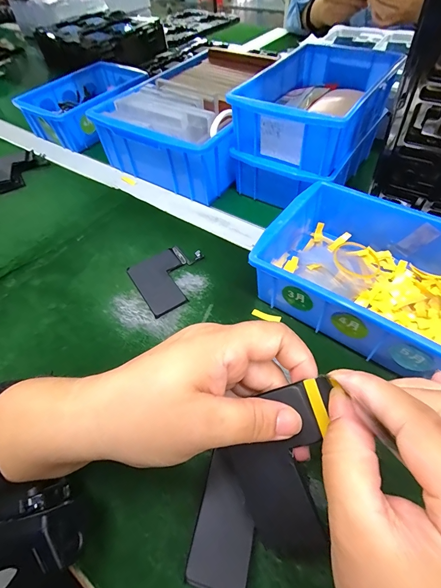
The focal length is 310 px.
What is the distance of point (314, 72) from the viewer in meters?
0.425

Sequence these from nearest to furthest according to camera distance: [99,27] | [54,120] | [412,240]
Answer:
1. [412,240]
2. [54,120]
3. [99,27]

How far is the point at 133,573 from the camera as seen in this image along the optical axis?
0.190m

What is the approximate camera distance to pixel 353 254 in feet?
1.048

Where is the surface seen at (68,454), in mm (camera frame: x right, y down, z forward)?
(-72, 76, 145)

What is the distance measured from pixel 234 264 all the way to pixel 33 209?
0.303m

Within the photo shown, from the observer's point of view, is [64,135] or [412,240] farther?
[64,135]

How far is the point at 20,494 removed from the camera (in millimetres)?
172

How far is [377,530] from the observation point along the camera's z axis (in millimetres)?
104

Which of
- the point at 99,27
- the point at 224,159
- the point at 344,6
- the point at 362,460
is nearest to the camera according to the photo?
the point at 362,460

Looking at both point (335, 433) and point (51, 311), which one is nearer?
point (335, 433)

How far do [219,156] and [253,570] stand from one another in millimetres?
380

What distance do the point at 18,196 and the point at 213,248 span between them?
12.83 inches

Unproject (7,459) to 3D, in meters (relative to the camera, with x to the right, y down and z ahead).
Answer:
(-0.106, 0.083, 0.153)

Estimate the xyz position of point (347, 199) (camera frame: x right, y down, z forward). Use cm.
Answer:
(12.9, -9.6, 31.3)

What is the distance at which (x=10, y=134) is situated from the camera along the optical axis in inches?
24.46

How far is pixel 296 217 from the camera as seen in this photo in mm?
294

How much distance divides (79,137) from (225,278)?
0.396 metres

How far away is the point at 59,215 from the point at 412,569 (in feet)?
1.509

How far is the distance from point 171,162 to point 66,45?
603mm

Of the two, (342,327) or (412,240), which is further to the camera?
(412,240)

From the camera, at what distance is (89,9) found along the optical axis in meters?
0.867

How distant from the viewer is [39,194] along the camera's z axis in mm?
451
